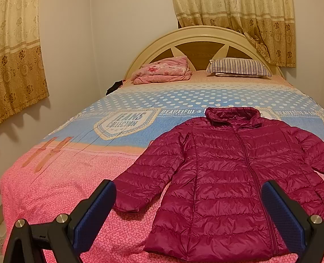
**Question:** Length of the straight line joining the bed at column 78, row 190 and the folded pink blanket at column 163, row 71? I need it in metres.
**Answer:** Roughly 1.37 meters.

**Question:** Give me the range from the camera to the folded pink blanket at column 163, row 71. I need it in metres.
**Answer:** Close to 1.55 meters.

**Question:** Answer this for the image: the bed at column 78, row 190 closer to the camera than the striped pillow at column 238, row 68?
**Answer:** yes

**Question:** I'd like the distance from the camera to the magenta quilted puffer jacket at column 232, row 178. I need it in metres.
**Answer:** Its depth is about 0.36 meters.

**Question:** The point at column 244, row 39 is how far from the camera? I need it in metres.
**Answer:** The camera is 1.52 meters from the point at column 244, row 39.

**Question:** The point at column 193, row 72 — depth? I need it in metres.
**Answer:** Maybe 1.84 meters.

**Question:** distance from camera to the point at column 146, row 72? I need it in metres.
**Answer:** Approximately 1.60 meters.

**Question:** Could you estimate how far the point at column 67, row 27 is from the camera? I need it in metres.
**Answer:** Approximately 1.57 meters.

